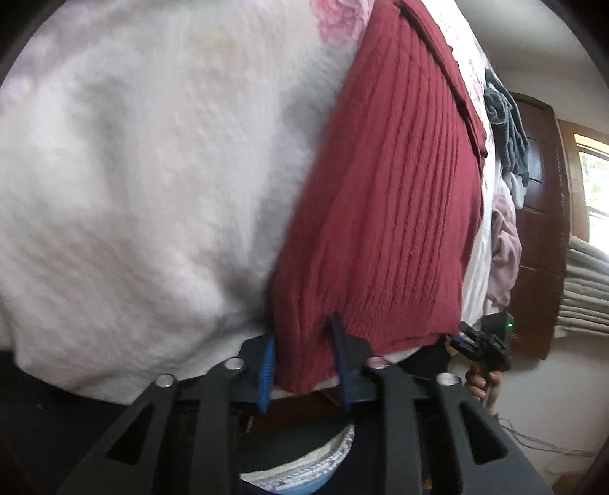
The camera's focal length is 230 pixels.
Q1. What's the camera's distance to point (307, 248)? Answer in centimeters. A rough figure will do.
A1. 11 cm

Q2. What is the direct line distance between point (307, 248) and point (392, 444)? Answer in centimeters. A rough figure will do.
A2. 9 cm

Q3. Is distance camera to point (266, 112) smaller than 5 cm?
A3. nope

